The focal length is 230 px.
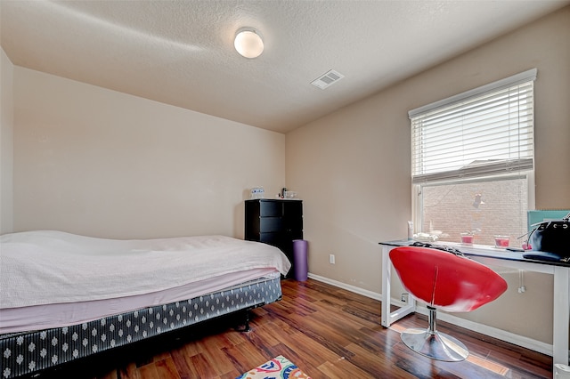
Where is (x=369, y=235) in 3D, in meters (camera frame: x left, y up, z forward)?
(-1.06, -0.58, 2.93)

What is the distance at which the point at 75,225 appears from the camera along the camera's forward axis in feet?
8.29

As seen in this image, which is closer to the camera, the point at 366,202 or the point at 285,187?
the point at 366,202

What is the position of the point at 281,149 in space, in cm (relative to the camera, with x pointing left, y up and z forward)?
(6, 76, 439)

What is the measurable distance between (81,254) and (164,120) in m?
1.97

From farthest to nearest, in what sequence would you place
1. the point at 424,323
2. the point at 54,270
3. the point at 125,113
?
1. the point at 125,113
2. the point at 424,323
3. the point at 54,270

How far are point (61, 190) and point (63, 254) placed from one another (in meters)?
1.36

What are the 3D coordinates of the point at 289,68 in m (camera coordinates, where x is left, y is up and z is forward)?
(-0.05, 1.22, 2.36)

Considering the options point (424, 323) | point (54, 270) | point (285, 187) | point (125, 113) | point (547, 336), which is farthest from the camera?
point (285, 187)

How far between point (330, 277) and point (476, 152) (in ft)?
7.66

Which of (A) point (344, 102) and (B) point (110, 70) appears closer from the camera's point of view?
(B) point (110, 70)

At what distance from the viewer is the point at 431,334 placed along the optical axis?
1.88m

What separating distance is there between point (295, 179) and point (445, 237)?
7.93 ft

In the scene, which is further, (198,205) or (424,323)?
(198,205)

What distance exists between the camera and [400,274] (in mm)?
1806

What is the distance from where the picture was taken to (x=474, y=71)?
6.96 feet

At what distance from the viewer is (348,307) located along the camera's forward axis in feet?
8.44

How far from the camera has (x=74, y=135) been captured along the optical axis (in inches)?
101

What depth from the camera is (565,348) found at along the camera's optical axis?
128 centimetres

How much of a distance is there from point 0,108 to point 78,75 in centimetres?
73

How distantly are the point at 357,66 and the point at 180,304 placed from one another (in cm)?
266

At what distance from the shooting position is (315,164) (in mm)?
3748

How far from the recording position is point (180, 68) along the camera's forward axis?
2.38 metres
